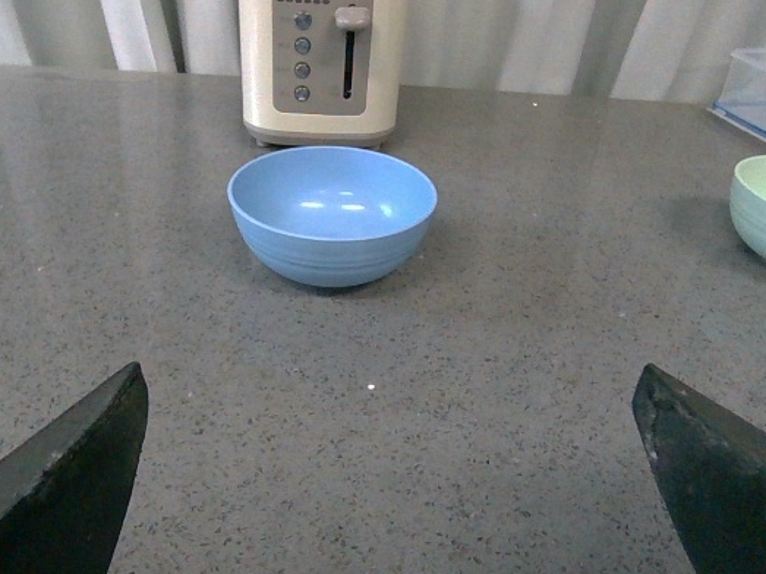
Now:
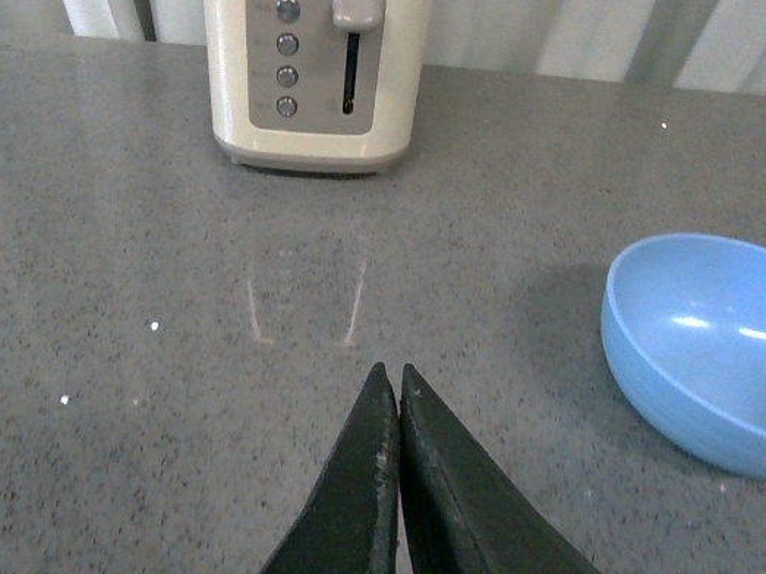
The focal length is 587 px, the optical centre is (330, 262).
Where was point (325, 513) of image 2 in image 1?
on the gripper
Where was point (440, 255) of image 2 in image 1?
hidden
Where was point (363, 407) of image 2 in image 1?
on the gripper
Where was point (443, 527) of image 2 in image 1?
on the gripper
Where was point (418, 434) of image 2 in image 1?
on the gripper
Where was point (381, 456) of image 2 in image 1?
on the gripper
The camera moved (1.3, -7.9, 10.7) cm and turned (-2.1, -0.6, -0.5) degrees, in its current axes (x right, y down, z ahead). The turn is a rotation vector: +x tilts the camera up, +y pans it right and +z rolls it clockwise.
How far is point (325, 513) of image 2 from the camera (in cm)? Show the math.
Match in image 1: it moves with the camera, so can't triangulate
Depth ≈ 6.6 cm
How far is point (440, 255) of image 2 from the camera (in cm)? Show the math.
Match in image 1: hidden, so can't triangulate
Depth ≈ 40.0 cm
